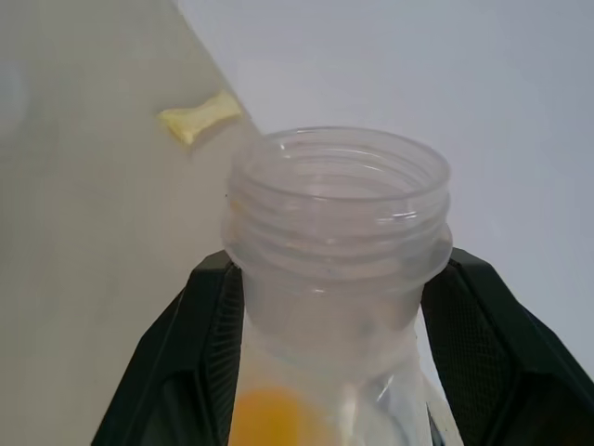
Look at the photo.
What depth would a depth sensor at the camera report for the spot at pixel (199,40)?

25.5 inches

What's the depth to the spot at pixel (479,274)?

2.9 inches

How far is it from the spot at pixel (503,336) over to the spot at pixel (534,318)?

0.3 inches

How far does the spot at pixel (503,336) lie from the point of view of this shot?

2.4 inches

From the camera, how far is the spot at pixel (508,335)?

2.4 inches

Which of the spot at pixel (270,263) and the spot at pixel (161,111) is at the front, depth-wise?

the spot at pixel (270,263)

